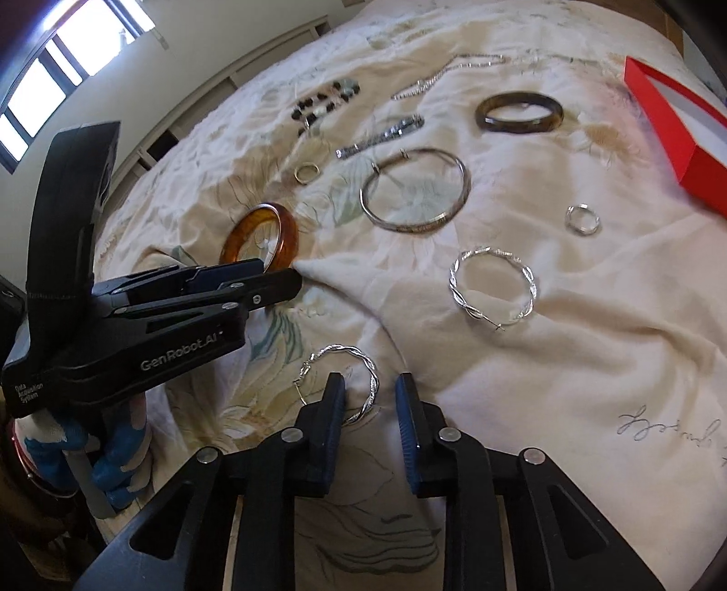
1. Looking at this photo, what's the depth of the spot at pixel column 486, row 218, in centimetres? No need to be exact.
13 centimetres or so.
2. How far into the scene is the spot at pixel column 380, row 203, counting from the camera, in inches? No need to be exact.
Roughly 6 inches from the viewpoint.
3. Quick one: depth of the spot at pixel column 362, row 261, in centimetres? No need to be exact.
Approximately 14 centimetres.
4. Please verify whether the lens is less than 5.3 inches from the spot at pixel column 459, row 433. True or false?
True
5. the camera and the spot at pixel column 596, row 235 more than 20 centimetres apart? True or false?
False
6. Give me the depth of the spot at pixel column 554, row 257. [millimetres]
Estimated at 111 millimetres.
